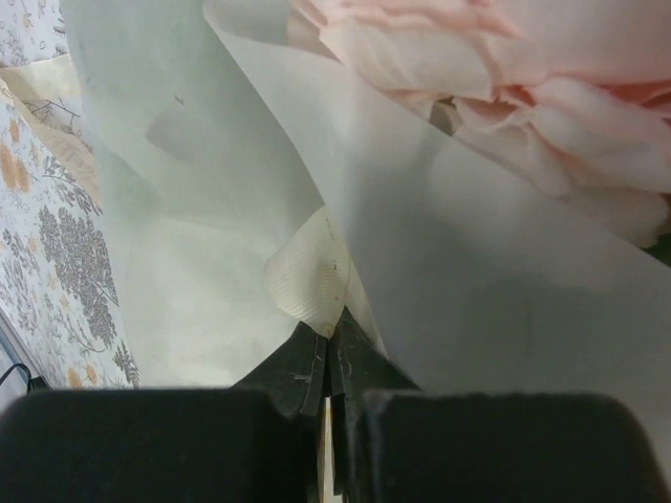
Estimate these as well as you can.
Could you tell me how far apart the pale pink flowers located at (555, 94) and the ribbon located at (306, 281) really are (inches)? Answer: 3.1in
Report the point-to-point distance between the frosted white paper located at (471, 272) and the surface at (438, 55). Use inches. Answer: 2.4in
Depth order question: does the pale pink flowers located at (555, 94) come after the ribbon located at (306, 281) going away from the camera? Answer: no
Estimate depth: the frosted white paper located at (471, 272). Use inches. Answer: 5.2in
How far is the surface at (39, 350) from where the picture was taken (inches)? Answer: 19.3in
